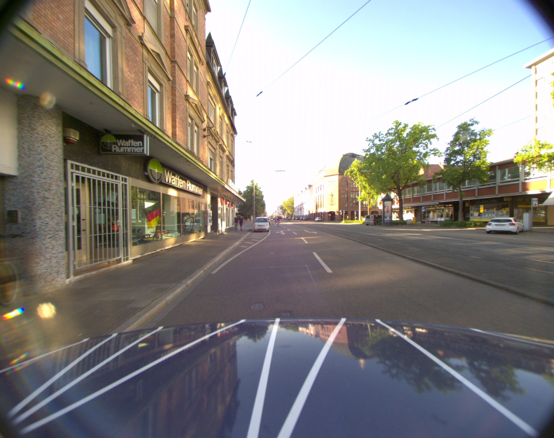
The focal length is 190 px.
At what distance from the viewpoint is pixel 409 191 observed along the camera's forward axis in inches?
1539

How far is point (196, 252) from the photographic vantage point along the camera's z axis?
893 cm

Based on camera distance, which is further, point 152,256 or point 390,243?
point 390,243

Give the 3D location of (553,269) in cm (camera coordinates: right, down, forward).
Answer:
(734, 129, 519)

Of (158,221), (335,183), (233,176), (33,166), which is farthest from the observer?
(335,183)

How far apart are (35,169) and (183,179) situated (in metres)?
6.38

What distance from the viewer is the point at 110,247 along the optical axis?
6194 millimetres

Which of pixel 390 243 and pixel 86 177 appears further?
pixel 390 243

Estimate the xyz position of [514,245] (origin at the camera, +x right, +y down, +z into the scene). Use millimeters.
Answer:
(11130, 1161, 9152)

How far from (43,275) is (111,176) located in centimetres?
285

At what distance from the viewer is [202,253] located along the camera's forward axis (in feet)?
28.9

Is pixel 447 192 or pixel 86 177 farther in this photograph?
pixel 447 192

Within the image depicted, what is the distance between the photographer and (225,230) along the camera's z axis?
1967 centimetres

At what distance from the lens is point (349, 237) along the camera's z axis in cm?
1357

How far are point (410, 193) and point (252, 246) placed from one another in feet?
146

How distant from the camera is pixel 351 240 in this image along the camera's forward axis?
39.0 feet

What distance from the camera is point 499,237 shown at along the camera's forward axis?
531 inches

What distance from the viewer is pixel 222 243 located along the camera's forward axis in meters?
12.3

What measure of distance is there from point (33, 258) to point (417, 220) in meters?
48.8

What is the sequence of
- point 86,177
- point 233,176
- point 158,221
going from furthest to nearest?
point 233,176 > point 158,221 > point 86,177

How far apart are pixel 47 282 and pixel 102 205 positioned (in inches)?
85.4

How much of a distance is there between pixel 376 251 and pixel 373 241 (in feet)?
9.89

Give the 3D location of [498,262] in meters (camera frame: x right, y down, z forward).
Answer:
(6.78, 1.28, 5.98)
